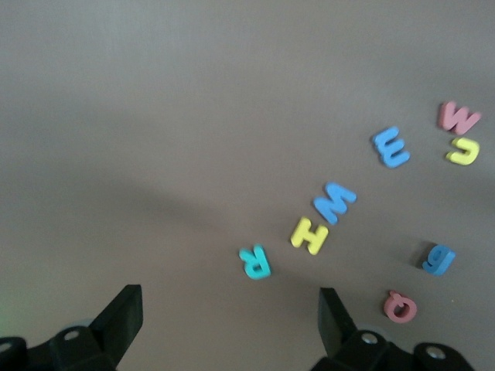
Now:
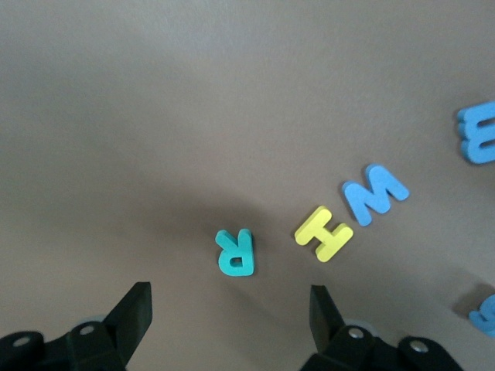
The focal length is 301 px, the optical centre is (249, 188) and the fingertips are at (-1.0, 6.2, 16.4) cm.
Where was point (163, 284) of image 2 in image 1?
[204, 291]
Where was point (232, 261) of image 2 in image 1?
[254, 269]
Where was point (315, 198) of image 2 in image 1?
[298, 213]
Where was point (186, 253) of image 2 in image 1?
[221, 269]
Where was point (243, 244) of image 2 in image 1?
[258, 255]
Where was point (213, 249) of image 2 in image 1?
[239, 262]
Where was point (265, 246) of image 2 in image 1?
[274, 253]
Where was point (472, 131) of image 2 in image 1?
[384, 149]
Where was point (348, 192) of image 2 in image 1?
[317, 205]
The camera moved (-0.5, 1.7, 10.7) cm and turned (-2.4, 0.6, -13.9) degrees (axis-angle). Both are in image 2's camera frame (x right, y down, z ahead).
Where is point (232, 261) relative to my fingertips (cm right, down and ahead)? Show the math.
In image 1: (254, 269)
Lens distortion: small
Corrected for the turn = (254, 269) rotated by (2.4, -0.6, 13.9) degrees = (233, 254)
Parallax in y = 254 − 261 = -7 px, too small to triangulate
Estimated depth ≈ 22.3 cm
Right of the camera = (x − centre x) × depth ÷ focal length = (232 − 249) × 22.3 ÷ 301 = -1.3 cm
Down from the camera = (y − centre y) × depth ÷ focal length = (261 − 188) × 22.3 ÷ 301 = 5.4 cm
Offset = (right, down, depth) − fingertips = (-1.3, 5.4, 22.3) − (-1.0, 6.2, 16.4) = (-0.3, -0.8, 5.9) cm
Between the fingers? no
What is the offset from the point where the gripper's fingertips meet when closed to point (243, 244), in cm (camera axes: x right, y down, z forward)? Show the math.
In image 1: (258, 255)
Lens distortion: small
Corrected for the turn = (258, 255) rotated by (2.4, -0.6, 13.9) degrees = (240, 242)
Parallax in x = 240 − 243 = -3 px, too small to triangulate
Estimated depth ≈ 21.5 cm
Right of the camera = (x − centre x) × depth ÷ focal length = (243 − 249) × 21.5 ÷ 301 = -0.4 cm
Down from the camera = (y − centre y) × depth ÷ focal length = (244 − 188) × 21.5 ÷ 301 = 4.0 cm
Offset = (right, down, depth) − fingertips = (-0.4, 4.0, 21.5) − (-1.0, 6.2, 16.4) = (0.6, -2.2, 5.1) cm
Between the fingers? no
